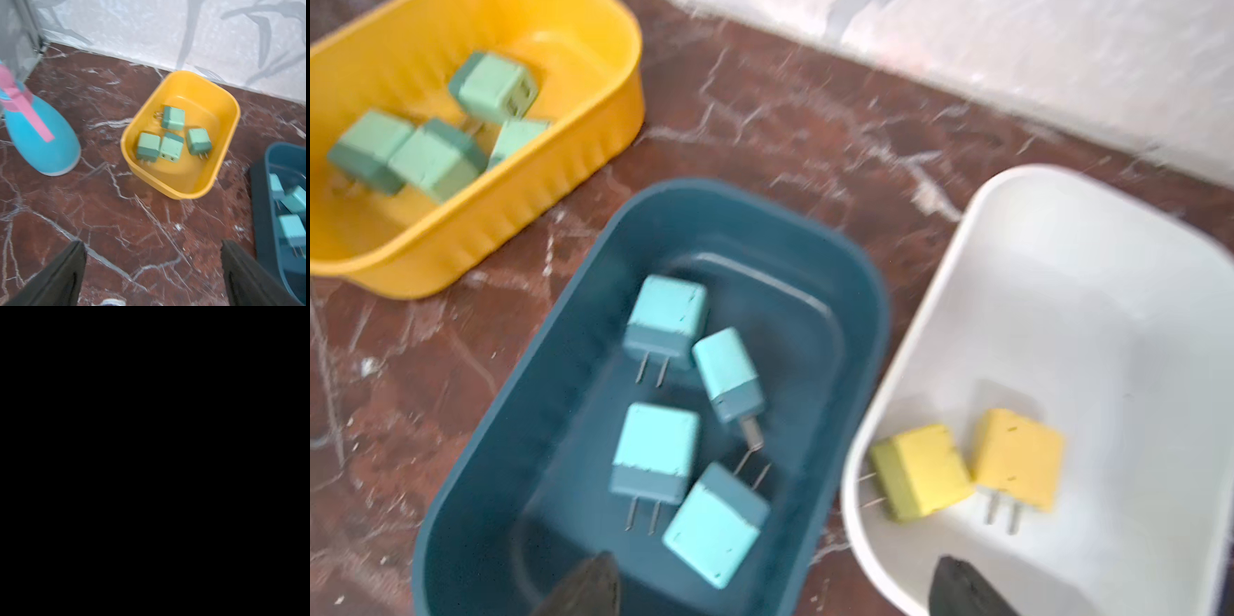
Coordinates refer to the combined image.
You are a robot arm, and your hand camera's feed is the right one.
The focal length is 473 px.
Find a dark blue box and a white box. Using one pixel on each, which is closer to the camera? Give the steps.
Dark blue box: at (462, 578), depth ≈ 22.4 cm
White box: at (1061, 214), depth ≈ 29.7 cm
Depths: 22.4 < 29.7
Answer: dark blue box
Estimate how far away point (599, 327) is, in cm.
28.5
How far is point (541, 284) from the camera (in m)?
0.32
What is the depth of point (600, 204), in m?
0.35
